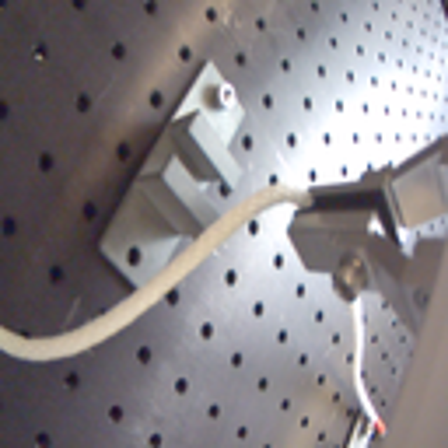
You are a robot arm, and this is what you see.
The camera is 15 centimetres above the work surface.
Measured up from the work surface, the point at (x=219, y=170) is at 3 centimetres.
